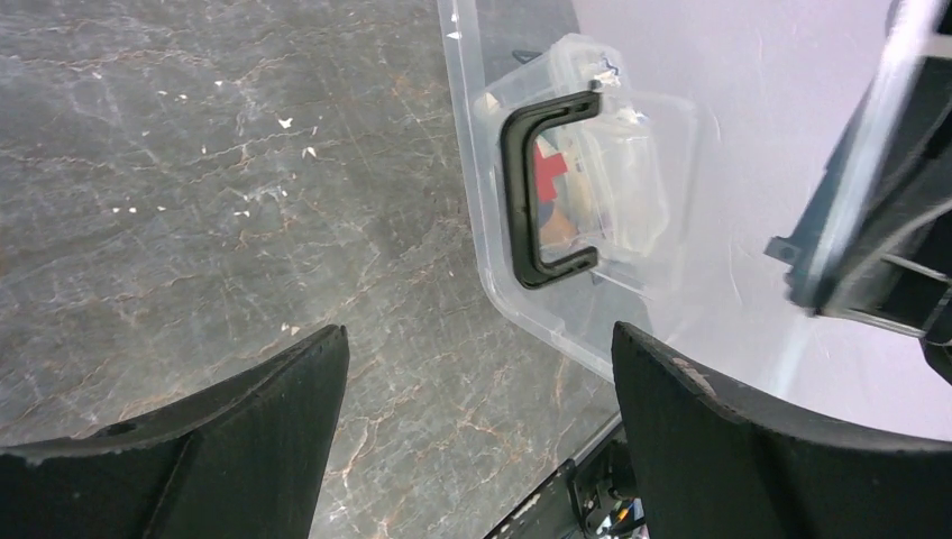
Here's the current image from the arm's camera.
**Is it a move to the right to line the TCP up with the handle @ x=528, y=191? Reply YES or NO.**
YES

**How far does the camera sit from the handle @ x=528, y=191 (inches)?**
7.2

